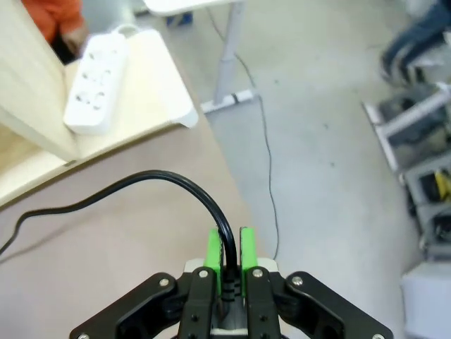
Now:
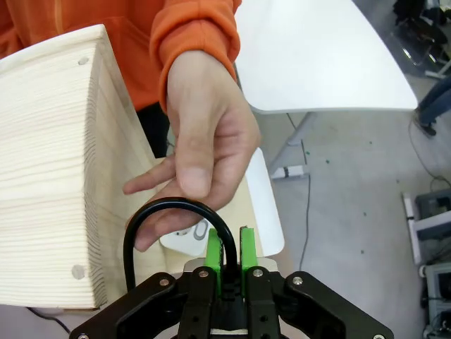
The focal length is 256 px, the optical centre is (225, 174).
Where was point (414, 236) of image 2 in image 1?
[385, 143]
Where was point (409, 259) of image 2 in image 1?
[385, 166]
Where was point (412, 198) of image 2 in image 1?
[374, 104]
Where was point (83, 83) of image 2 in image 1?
out of view
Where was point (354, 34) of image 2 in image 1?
out of view
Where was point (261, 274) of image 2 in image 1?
on the gripper
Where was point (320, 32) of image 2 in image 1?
out of view
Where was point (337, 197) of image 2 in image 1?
[294, 113]
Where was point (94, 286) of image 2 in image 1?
out of view
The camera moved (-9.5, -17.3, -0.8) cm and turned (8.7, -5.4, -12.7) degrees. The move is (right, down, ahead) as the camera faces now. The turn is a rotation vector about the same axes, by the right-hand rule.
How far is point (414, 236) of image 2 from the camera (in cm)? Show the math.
Same point in image 1: (385, 143)
Lens distortion: too large to triangulate
Estimated depth ~ 141.1 cm
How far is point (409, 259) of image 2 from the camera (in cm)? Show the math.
Same point in image 1: (385, 166)
Lens distortion: too large to triangulate
Estimated depth ~ 138.4 cm
